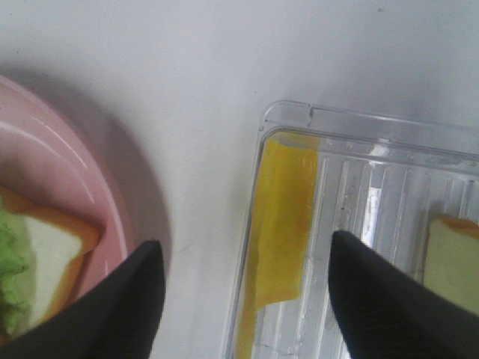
* **the slice at pixel (451, 268) separation from fingertips:** 12 centimetres
* **the plate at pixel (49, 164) left/right from fingers:** left by 10 centimetres
* **the plate forward offset from fingertips along the approach axis:** 9 centimetres
